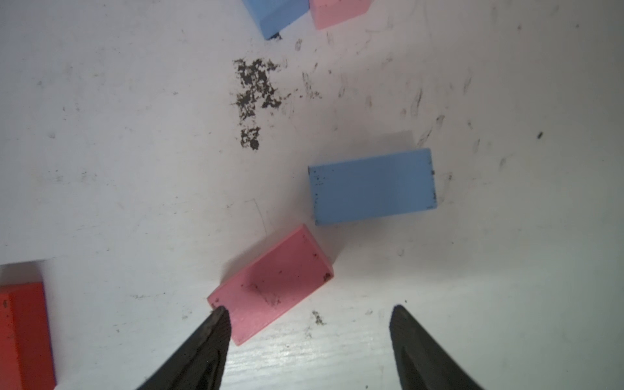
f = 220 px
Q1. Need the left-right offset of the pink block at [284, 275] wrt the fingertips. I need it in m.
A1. Left: 0.013 metres.

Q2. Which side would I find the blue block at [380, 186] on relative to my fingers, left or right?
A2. Right.

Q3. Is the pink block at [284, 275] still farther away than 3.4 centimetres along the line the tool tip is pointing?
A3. No.

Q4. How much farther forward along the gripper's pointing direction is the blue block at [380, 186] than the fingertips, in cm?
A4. 3.5 centimetres.

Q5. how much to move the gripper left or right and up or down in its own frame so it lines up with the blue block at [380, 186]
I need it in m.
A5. Right: 0.034 metres and up: 0.043 metres.

